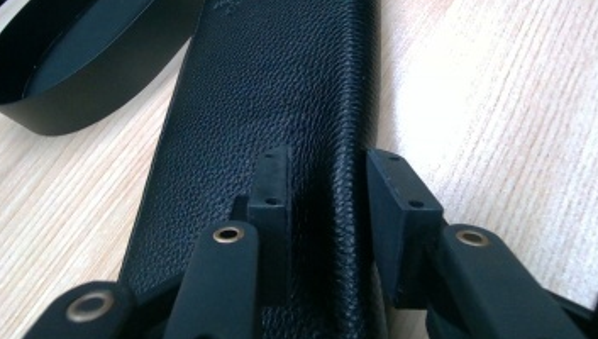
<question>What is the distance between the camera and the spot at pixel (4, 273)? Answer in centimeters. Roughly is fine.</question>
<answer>18</answer>
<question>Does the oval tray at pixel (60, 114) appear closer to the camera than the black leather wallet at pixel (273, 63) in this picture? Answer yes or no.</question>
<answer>no</answer>
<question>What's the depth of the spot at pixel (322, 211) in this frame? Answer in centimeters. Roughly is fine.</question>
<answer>9</answer>
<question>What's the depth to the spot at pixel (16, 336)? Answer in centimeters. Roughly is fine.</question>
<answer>15</answer>
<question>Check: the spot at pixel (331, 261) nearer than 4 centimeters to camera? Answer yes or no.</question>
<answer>no</answer>
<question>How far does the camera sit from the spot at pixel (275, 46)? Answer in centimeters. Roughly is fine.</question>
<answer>15</answer>
